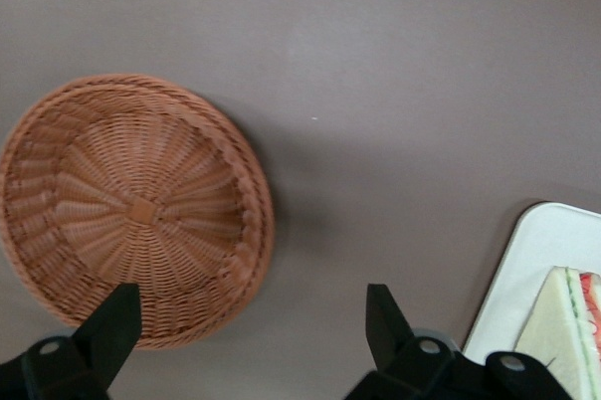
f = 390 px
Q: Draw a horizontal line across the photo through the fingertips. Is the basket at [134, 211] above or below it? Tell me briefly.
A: In the photo, the basket at [134, 211] is above the fingertips.
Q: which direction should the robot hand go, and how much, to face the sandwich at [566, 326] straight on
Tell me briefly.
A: Approximately 0.296m to the right and 0.144m down.
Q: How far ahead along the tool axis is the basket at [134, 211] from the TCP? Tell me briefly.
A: 0.265m in the pointing direction.
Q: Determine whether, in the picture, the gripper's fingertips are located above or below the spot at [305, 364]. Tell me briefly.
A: The gripper's fingertips appear above the spot at [305, 364] in the picture.
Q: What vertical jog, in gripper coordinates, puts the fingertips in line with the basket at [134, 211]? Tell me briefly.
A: It's 0.042m down in the gripper's frame.
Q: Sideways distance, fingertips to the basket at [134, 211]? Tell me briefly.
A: 0.155m to the left or so.
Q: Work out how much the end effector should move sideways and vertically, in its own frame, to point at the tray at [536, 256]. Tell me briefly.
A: Shift 0.291m to the right and 0.089m down.
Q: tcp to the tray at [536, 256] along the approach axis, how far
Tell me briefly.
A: 0.247m ahead.
